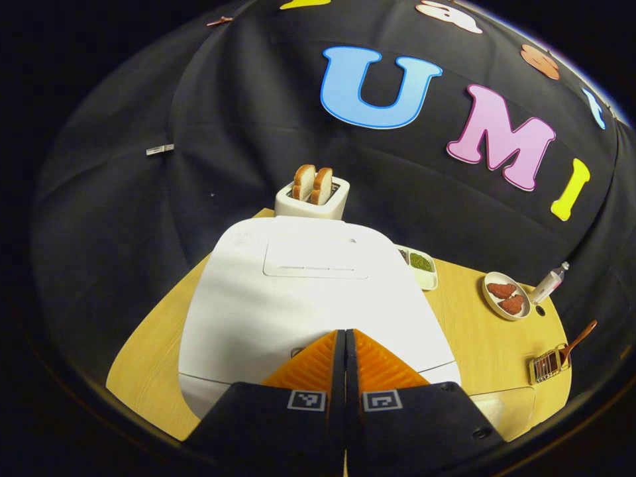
Which has the larger distance to the camera, the spot at (261, 358) or the spot at (260, 91)?
the spot at (260, 91)
Need the farther of the spot at (185, 315) and the spot at (395, 332) from the camera.
the spot at (185, 315)
Depth reading at the spot at (287, 399)?
2.4 inches
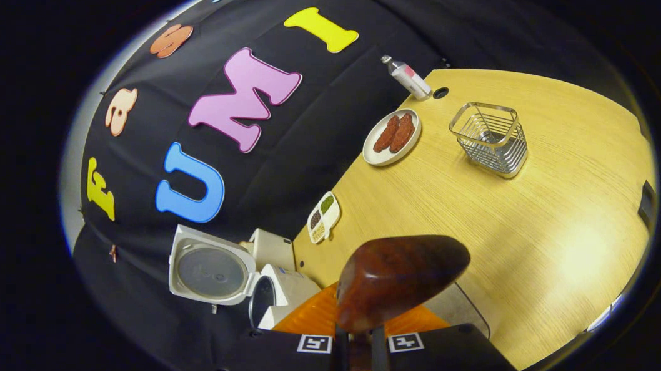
Which has the larger distance to the camera, the spot at (402, 267) or the spot at (265, 130)?
the spot at (265, 130)
Need the farther of the spot at (227, 116) and the spot at (470, 187) from the camera.
the spot at (227, 116)
Depth reading at the spot at (212, 293)?
16.4 inches
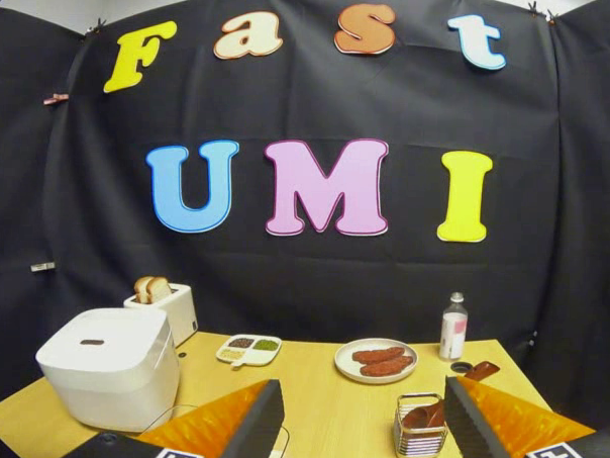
Which has the larger distance to the camera, the spot at (589, 386) or the spot at (534, 264)?
the spot at (534, 264)
Depth reading at the spot at (341, 88)?
36.0 inches
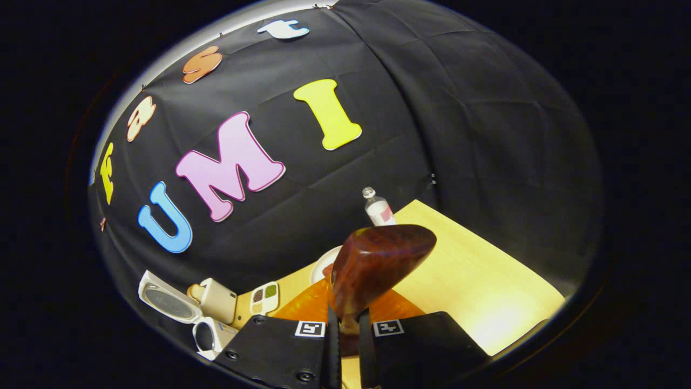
Which has the larger distance to the camera, the spot at (284, 250) or the spot at (294, 93)?
the spot at (284, 250)
Depth reading at the spot at (494, 214)?
23.0 inches
